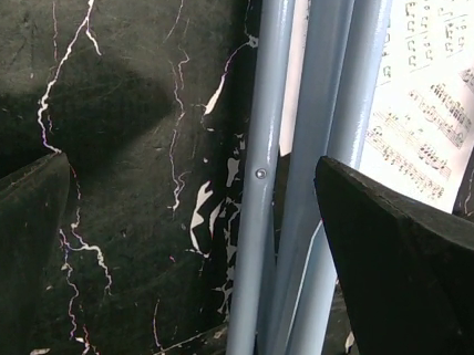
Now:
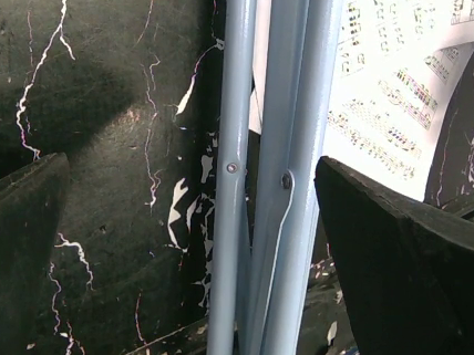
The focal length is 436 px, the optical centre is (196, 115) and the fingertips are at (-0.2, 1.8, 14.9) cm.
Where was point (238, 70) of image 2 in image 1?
[273, 72]
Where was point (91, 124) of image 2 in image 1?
[115, 124]
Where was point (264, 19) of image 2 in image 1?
[301, 19]
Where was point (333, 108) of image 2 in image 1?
[371, 119]
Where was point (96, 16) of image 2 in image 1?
[125, 9]
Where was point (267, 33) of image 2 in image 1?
[304, 34]
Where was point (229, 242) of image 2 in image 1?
[255, 249]
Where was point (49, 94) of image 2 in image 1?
[72, 91]
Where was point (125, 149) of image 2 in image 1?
[150, 151]
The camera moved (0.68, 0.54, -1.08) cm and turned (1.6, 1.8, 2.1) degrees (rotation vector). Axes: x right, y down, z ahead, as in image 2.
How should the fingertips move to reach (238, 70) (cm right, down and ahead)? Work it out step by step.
In image 1: (273, 72)
Lens distortion: small
Without the rotation = (273, 72) rotated by (-1.6, -1.8, -2.1) degrees = (257, 82)
Shift in x = 257 − 238 = 19 px
Pixels from centre = 257 − 196 = 61 px
Depth = (focal length × move right − pixels from centre × move ahead) ÷ shift = (436 × 0.68 − 61 × (-1.08)) ÷ 19 = (296.48 − (-65.88)) ÷ 19 = 362.36 ÷ 19 = 19.1 cm
Right of the camera = (x − centre x) × depth ÷ focal length = (238 − 196) × 19.1 ÷ 436 = 1.8 cm
Down from the camera = (y − centre y) × depth ÷ focal length = (70 − 115) × 19.1 ÷ 436 = -2.0 cm
From the fingertips = (right, down, depth) − fingertips = (1.8, -2.0, 19.1) − (-0.2, 1.8, 14.9) = (2.0, -3.8, 4.2) cm
Would closing now pinch that exact spot? no
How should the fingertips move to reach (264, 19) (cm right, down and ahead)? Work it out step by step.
In image 1: (301, 19)
Lens distortion: small
Without the rotation = (301, 19) rotated by (-1.6, -1.8, -2.1) degrees = (283, 29)
Shift in x = 283 − 264 = 19 px
Pixels from centre = 283 − 196 = 87 px
Depth = (focal length × move right − pixels from centre × move ahead) ÷ shift = (436 × 0.68 − 87 × (-1.08)) ÷ 19 = (296.48 − (-93.96)) ÷ 19 = 390.44 ÷ 19 = 20.5 cm
Right of the camera = (x − centre x) × depth ÷ focal length = (264 − 196) × 20.5 ÷ 436 = 3.2 cm
Down from the camera = (y − centre y) × depth ÷ focal length = (19 − 115) × 20.5 ÷ 436 = -4.5 cm
From the fingertips = (right, down, depth) − fingertips = (3.2, -4.5, 20.5) − (-0.2, 1.8, 14.9) = (3.4, -6.3, 5.6) cm
Would closing now pinch that exact spot? no
